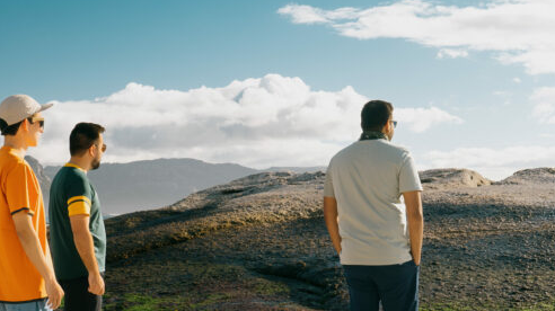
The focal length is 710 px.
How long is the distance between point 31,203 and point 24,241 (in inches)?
8.8

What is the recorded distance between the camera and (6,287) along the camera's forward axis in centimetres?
386

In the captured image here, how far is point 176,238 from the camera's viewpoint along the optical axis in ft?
45.9

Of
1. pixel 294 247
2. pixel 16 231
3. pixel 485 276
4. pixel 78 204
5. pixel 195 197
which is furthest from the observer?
pixel 195 197

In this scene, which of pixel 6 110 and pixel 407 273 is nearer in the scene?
pixel 6 110

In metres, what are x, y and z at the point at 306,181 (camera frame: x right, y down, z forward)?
(0.85, 0.81, 21.39)

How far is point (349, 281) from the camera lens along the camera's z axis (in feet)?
16.3

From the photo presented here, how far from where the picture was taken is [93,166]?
196 inches

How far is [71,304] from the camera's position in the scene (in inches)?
196

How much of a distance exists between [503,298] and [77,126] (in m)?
6.38

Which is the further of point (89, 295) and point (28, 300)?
point (89, 295)

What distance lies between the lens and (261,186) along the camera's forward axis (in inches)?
851

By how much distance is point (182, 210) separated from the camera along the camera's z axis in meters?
18.4

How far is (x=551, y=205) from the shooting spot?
47.4 feet

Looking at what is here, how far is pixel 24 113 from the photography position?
406 cm

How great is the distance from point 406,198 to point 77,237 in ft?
7.25

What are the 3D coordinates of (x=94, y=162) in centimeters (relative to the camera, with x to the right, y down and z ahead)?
(-131, 5, 502)

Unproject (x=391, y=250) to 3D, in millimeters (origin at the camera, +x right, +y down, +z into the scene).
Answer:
(766, 643, 4800)

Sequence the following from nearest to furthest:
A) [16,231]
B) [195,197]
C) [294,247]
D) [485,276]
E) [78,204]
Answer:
1. [16,231]
2. [78,204]
3. [485,276]
4. [294,247]
5. [195,197]

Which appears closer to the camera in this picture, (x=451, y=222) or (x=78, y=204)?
(x=78, y=204)

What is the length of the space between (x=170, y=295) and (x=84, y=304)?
18.2ft

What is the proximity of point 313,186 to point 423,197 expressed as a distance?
4.34m

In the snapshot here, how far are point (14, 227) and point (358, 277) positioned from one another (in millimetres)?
2298
